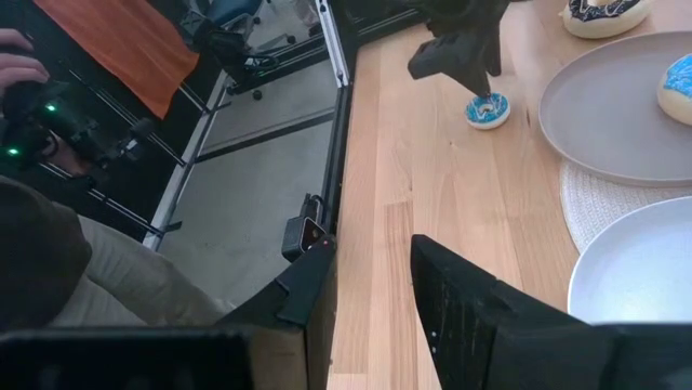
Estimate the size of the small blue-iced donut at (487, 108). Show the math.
True span ≈ 4.8 cm
Edges: (466, 116), (509, 108)
Span in pixels = sqrt((509 - 466)^2 + (116 - 108)^2) = 44 px
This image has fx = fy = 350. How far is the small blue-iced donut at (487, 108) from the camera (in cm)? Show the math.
Depth = focal length * true span / span in pixels = 350 * 4.8 / 44 = 38.2 cm
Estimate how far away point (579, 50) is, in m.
0.42
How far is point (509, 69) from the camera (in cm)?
45.2
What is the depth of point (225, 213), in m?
1.93
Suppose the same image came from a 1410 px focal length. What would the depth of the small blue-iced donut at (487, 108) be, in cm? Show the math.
Depth = focal length * true span / span in pixels = 1410 * 4.8 / 44 = 153.8 cm
